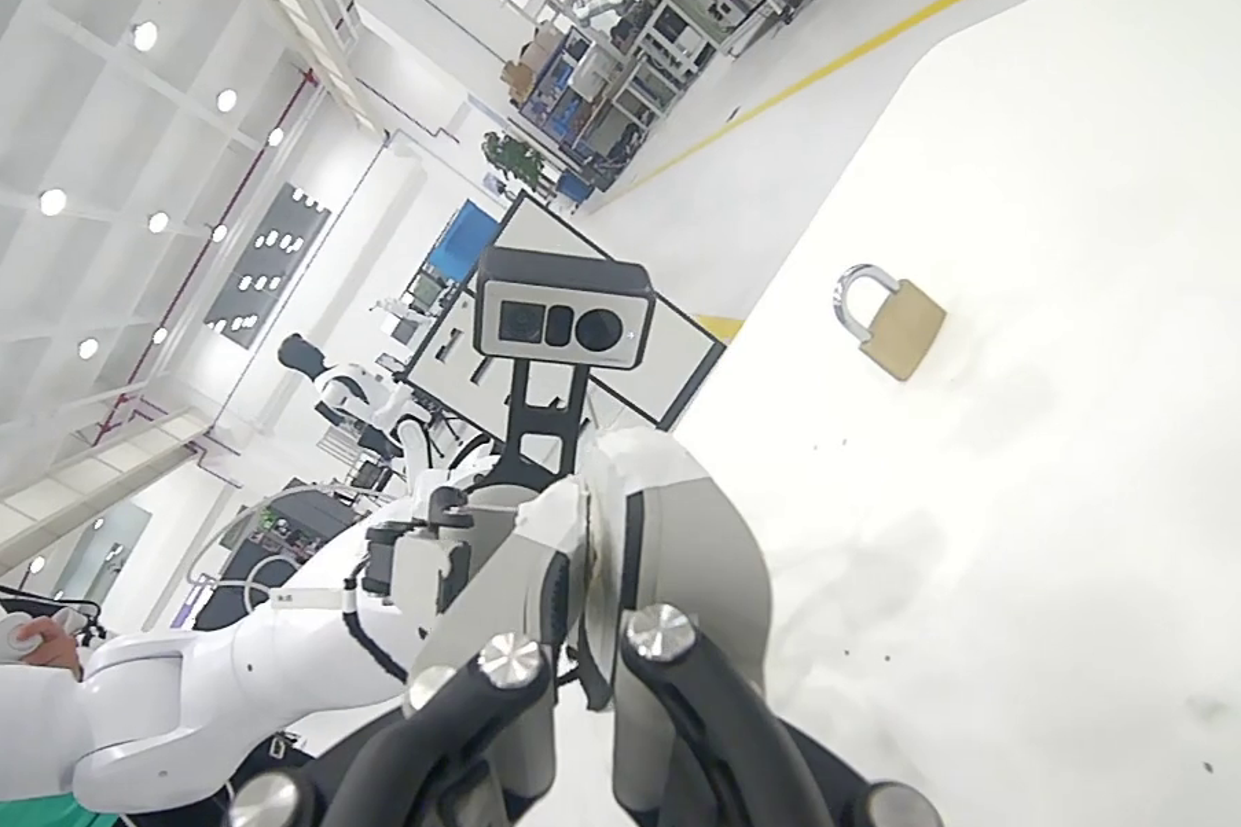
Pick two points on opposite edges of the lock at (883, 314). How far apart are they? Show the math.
Real size ≈ 4.1 cm
Opposite edges: (861, 344), (908, 282)
Apparent size = sqrt((908 - 861)^2 + (344 - 282)^2) = 78 px
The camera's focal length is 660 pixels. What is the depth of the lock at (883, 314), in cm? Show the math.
Depth = focal length * real size / apparent size = 660 * 4.1 / 78 = 34.7 cm
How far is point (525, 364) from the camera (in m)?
0.26
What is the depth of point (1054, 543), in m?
0.24
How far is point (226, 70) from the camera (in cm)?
517.3
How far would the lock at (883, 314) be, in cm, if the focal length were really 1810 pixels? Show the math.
Depth = focal length * real size / apparent size = 1810 * 4.1 / 78 = 95.1 cm
